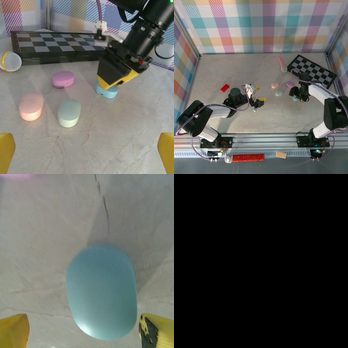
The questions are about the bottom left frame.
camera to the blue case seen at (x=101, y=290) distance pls 92mm
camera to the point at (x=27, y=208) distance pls 116mm
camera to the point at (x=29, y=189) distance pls 112mm
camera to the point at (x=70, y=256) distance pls 119mm
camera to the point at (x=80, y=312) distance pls 101mm
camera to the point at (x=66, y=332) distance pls 139mm
